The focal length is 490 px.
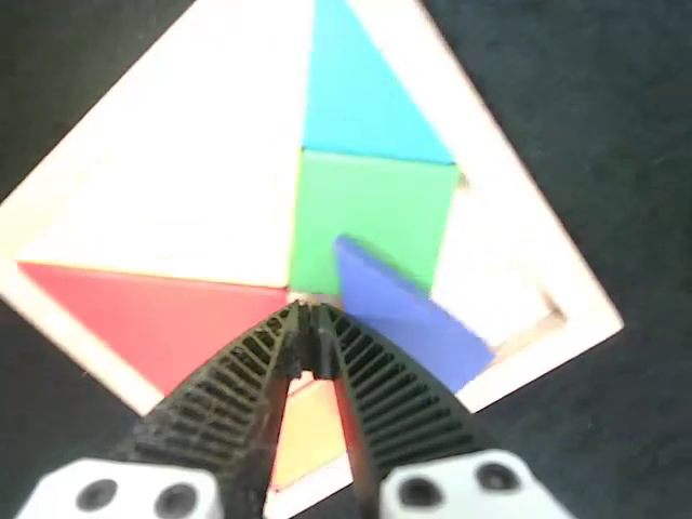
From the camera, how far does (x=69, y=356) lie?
0.140 meters

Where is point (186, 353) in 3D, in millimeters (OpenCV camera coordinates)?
(-42, 28, 136)

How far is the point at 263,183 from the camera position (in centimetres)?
11.8

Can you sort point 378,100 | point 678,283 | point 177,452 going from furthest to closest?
point 678,283, point 378,100, point 177,452

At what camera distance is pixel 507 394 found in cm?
14.8

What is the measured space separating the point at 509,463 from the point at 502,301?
6.1 centimetres

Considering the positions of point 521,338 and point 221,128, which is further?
point 521,338

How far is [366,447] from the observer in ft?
0.279

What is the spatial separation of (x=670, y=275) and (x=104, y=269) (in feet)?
0.492

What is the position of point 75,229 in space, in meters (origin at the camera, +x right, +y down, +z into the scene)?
(-0.066, -0.005, 0.123)

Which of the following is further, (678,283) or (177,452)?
(678,283)

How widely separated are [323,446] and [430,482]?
7.8 centimetres

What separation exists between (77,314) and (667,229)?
0.513 feet

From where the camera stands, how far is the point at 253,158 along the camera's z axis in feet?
0.380

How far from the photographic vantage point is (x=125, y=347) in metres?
0.135

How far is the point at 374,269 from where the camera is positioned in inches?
4.63

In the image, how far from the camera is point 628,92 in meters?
0.114
